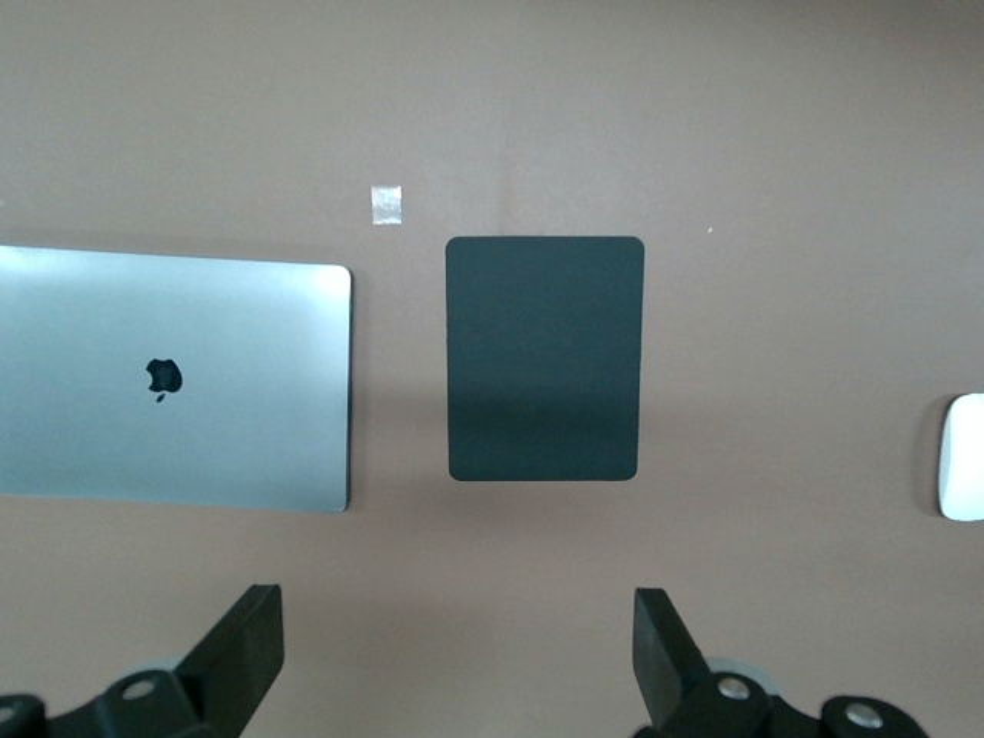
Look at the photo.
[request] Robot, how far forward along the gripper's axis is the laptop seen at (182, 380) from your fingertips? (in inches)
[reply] 13.2 inches.
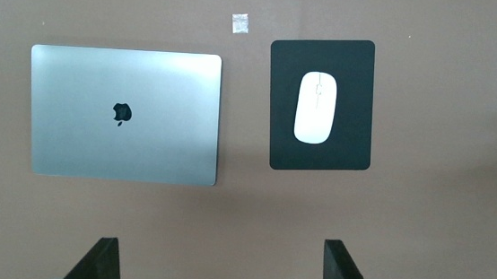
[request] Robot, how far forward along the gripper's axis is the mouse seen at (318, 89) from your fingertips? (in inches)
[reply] 15.6 inches.
